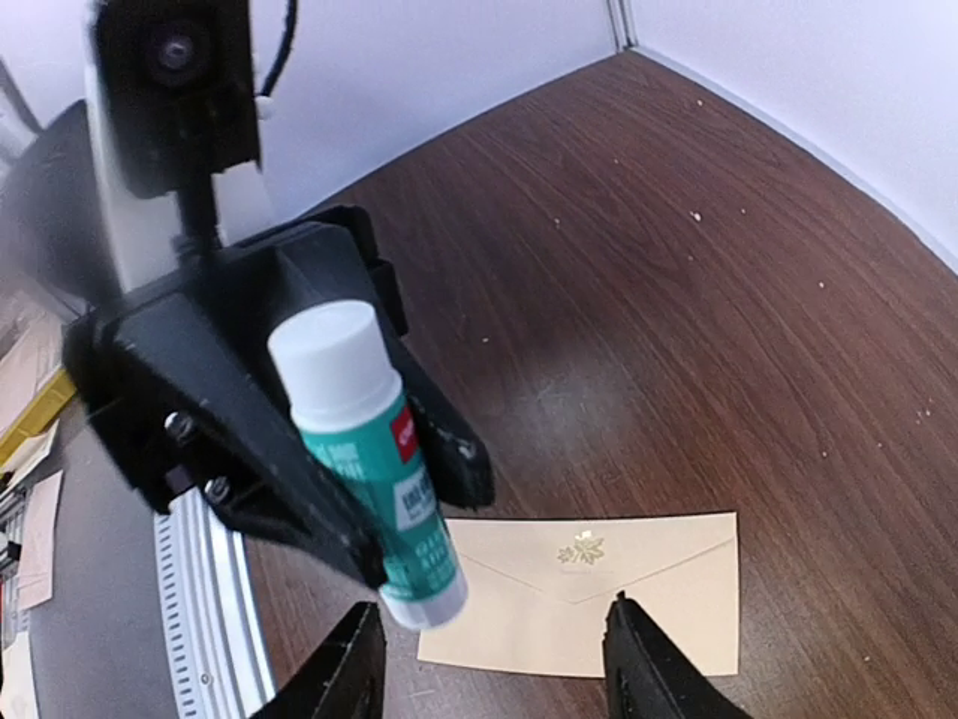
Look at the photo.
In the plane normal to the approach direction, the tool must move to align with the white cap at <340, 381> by 2 cm to the left and 6 cm up.
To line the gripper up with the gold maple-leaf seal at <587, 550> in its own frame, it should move 7 cm to the right and 17 cm down.
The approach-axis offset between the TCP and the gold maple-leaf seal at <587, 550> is 18 cm.
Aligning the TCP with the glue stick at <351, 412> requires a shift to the left.
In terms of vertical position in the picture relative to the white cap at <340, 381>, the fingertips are further down.
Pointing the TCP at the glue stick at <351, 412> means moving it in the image up.
